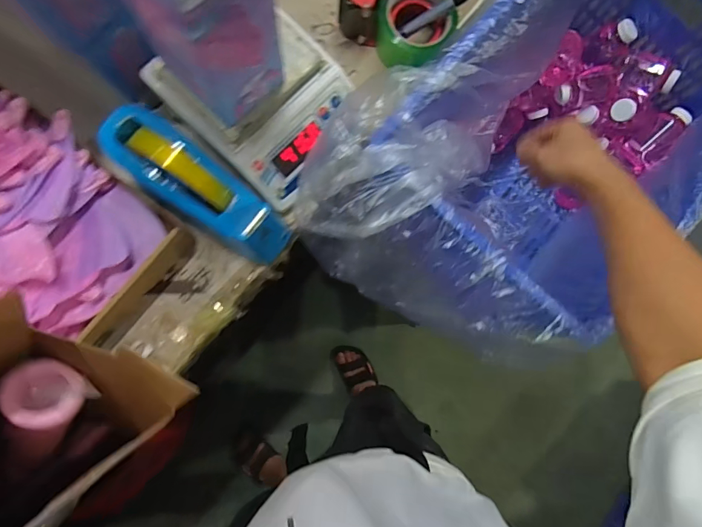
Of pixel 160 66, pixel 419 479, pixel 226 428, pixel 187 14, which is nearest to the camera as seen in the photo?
pixel 187 14

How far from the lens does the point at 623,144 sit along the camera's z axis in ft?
2.253

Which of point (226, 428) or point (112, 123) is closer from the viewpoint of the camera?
point (112, 123)

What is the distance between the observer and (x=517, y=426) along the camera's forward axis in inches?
47.96

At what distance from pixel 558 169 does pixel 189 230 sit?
42.5 cm

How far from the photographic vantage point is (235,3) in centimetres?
33.1

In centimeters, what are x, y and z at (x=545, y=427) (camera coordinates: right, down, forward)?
(58.3, 49.1, 117.9)

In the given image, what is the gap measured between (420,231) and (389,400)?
0.970ft

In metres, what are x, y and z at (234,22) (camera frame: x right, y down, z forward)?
(-0.094, -0.195, 0.349)

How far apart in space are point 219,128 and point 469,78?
0.298 m

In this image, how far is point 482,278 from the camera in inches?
18.11

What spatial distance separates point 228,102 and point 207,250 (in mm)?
186

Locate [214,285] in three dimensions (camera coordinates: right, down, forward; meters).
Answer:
(-0.169, 0.028, 0.523)

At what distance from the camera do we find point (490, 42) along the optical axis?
19.20 inches

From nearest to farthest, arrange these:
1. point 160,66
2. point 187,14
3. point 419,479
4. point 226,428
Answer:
point 187,14 < point 419,479 < point 160,66 < point 226,428

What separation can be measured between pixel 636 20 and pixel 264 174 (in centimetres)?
61.0

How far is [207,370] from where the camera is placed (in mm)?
1105

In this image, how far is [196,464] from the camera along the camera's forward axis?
109.2 cm

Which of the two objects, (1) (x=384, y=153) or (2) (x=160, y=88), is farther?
(2) (x=160, y=88)

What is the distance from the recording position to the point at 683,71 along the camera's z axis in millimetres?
620

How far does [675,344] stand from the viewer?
275 millimetres

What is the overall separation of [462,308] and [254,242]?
0.248 metres

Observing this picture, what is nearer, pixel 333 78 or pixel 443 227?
pixel 443 227
